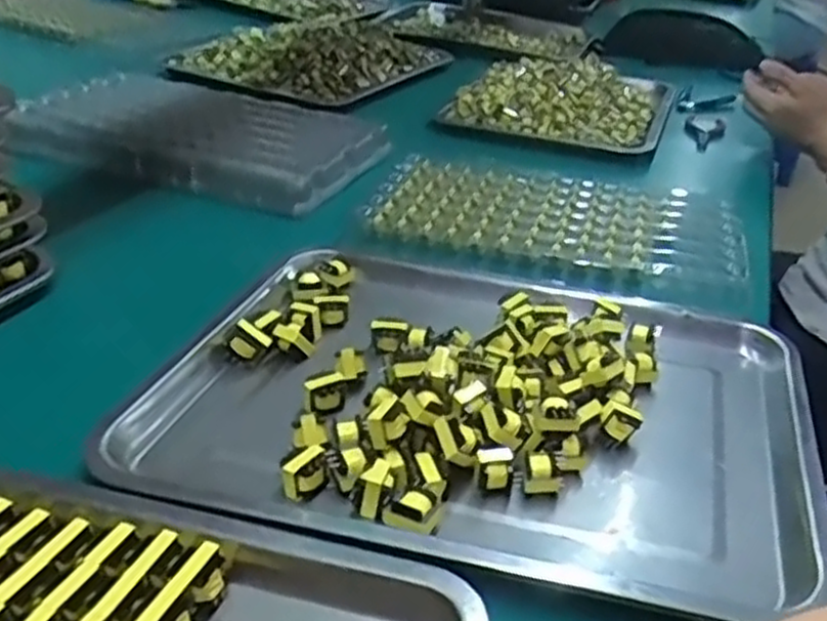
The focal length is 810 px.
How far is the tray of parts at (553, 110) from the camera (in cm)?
113.5
